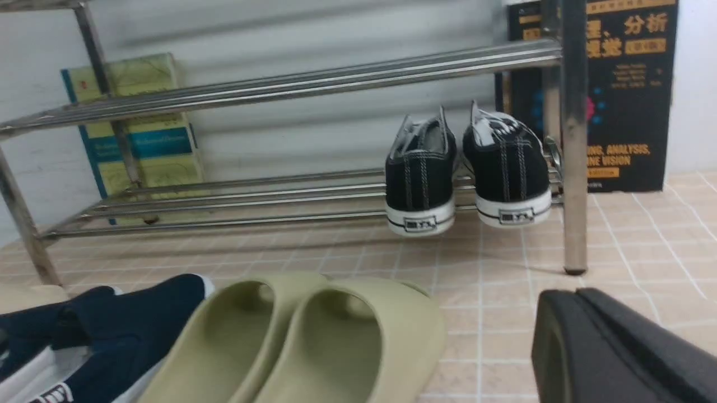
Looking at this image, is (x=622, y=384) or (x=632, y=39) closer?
(x=622, y=384)

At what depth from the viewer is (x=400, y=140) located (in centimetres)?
59.7

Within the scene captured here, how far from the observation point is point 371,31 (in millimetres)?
735

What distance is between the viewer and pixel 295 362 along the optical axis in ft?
1.325

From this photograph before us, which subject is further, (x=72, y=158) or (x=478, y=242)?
(x=72, y=158)

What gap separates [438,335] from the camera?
1.431ft

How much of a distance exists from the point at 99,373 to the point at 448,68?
0.437m

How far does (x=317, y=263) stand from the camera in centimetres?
63.8

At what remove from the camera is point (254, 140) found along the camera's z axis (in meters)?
0.851

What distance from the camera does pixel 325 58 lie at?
0.767 meters

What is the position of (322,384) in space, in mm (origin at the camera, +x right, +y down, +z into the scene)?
(-28, 140, 399)

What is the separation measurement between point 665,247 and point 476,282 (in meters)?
0.199

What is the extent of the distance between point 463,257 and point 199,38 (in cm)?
53.6

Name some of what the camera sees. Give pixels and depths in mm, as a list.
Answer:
- black book [627,95]: 642 mm

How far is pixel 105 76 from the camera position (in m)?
0.825

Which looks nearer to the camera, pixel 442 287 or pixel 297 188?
pixel 442 287

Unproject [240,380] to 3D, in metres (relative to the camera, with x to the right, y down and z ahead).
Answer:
(-0.097, 0.143, 0.419)

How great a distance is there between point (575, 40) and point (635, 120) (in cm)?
24.6
